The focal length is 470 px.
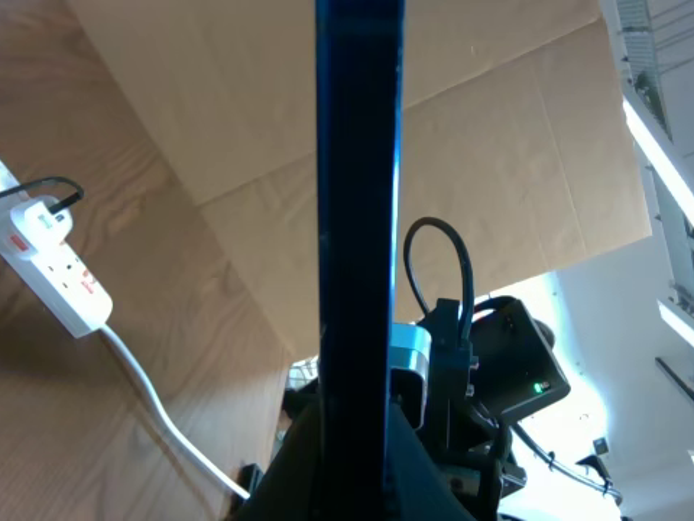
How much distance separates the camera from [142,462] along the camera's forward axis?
0.546m

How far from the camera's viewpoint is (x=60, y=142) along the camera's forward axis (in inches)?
24.88

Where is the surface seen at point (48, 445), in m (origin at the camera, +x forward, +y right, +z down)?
(0.446, -0.282, 0.174)

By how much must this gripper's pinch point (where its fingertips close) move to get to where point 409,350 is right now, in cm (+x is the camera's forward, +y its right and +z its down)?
(9.2, 2.4, 0.2)

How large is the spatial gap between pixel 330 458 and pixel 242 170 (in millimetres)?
872

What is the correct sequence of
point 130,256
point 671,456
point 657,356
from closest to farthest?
point 130,256, point 657,356, point 671,456

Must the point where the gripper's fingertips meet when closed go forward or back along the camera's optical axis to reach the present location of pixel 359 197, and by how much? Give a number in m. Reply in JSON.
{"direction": "back", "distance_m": 0.037}

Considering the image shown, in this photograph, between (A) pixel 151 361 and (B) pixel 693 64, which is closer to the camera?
(A) pixel 151 361

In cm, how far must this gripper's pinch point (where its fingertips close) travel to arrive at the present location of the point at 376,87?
6.8

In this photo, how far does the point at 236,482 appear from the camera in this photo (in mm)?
702

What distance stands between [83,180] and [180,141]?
260mm

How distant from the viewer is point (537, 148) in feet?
2.733

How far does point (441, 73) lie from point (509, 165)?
209 millimetres

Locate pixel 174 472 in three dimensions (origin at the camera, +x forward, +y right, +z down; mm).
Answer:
(587, -215, 264)

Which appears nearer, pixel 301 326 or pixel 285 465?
pixel 285 465

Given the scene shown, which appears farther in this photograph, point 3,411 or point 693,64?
point 693,64

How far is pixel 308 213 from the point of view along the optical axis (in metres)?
0.929

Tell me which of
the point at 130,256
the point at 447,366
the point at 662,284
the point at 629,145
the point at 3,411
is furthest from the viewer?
the point at 662,284

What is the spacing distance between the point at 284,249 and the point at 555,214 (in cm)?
54.0

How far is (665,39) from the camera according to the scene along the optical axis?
275.0 cm

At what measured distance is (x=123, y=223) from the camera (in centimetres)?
69.3

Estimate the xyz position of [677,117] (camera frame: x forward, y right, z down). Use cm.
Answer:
(292.7, 211.2, -91.1)

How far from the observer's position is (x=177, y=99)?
84.2cm

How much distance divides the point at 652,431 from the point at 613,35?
3.456 metres

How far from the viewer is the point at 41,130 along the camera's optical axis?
60.8 centimetres

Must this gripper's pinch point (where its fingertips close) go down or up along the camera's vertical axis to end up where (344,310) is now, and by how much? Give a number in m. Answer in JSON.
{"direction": "up", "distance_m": 0.027}

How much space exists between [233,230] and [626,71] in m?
3.249
